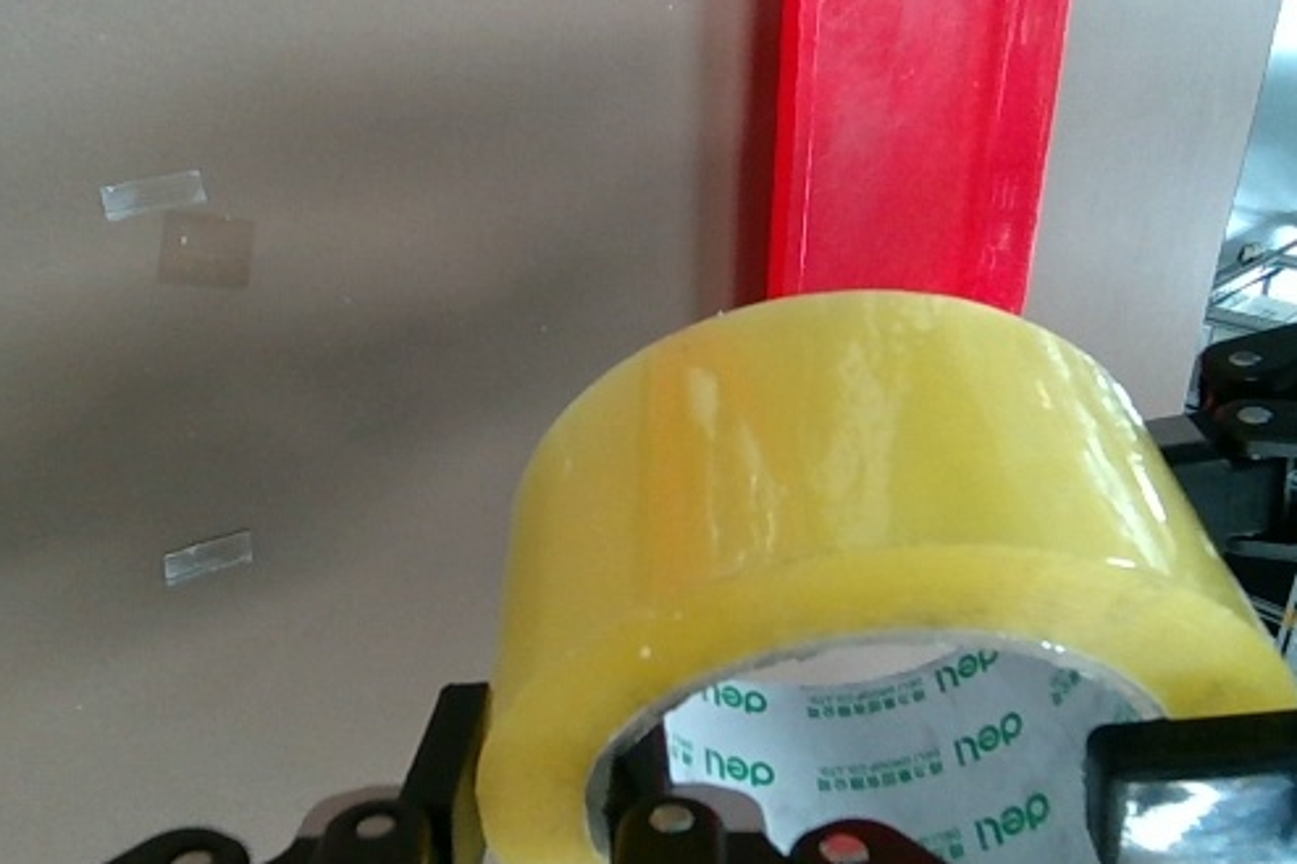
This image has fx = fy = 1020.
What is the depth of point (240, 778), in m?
0.40
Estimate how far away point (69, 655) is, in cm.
33.8
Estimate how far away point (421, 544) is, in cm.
42.9
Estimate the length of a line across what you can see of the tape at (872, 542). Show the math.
Real span: about 9.0 cm
Edges: (506, 605), (1257, 621)
Span in the image = sqrt((1257 - 506)^2 + (621 - 605)^2) = 751 px
